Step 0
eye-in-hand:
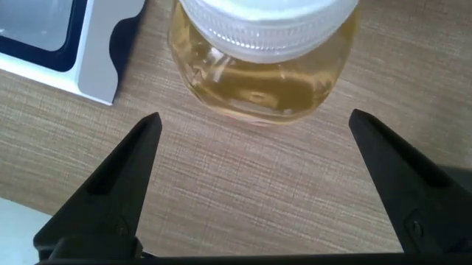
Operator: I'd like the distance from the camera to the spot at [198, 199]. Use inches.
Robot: Depth: 8.4 inches.
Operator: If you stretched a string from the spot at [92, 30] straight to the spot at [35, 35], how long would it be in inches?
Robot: approx 1.4 inches
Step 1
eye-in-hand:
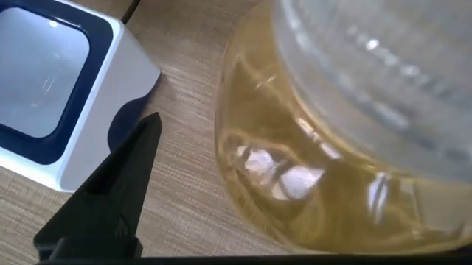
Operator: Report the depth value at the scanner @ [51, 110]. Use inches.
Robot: It's 5.3 inches away.
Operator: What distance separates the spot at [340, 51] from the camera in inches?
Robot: Looks like 8.3 inches.
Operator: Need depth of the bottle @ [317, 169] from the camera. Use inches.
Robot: Estimated at 7.1 inches.
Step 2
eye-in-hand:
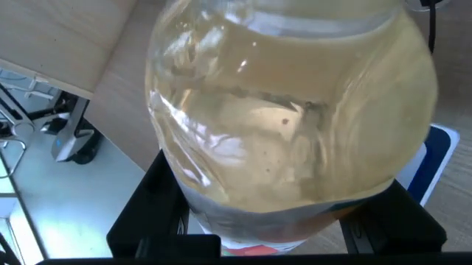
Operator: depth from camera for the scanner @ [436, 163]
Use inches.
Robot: I'd estimate 7.6 inches.
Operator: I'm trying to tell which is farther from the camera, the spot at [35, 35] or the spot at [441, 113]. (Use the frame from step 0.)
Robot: The spot at [441, 113] is the more distant one.
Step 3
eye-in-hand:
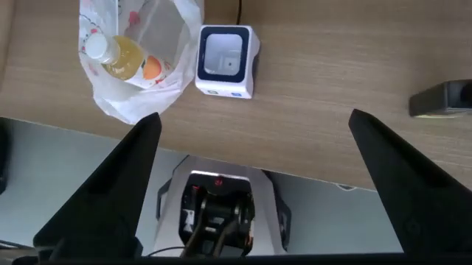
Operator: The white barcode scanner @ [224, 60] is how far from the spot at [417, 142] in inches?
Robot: Somewhere around 13.1 inches.
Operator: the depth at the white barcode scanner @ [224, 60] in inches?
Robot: Its depth is about 15.7 inches.
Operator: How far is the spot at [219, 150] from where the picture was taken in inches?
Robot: Approximately 17.7 inches.
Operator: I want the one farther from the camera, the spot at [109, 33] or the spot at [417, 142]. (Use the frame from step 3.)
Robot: The spot at [109, 33] is further.
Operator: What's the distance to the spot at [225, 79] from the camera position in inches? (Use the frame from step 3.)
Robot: It's roughly 15.6 inches from the lens.
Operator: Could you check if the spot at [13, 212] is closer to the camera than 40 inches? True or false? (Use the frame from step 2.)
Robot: False.
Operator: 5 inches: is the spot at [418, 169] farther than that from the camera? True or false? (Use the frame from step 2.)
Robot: True.
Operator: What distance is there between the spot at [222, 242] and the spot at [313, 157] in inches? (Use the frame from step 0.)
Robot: It comes to 4.3 inches.
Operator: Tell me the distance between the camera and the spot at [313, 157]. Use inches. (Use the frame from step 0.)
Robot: Maybe 8.3 inches.
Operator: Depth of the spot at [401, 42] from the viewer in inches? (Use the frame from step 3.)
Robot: 15.2 inches, roughly.
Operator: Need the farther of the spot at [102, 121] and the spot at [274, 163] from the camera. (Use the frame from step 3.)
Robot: The spot at [102, 121] is farther.
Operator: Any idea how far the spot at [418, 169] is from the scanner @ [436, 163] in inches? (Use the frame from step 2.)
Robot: approx 0.5 inches
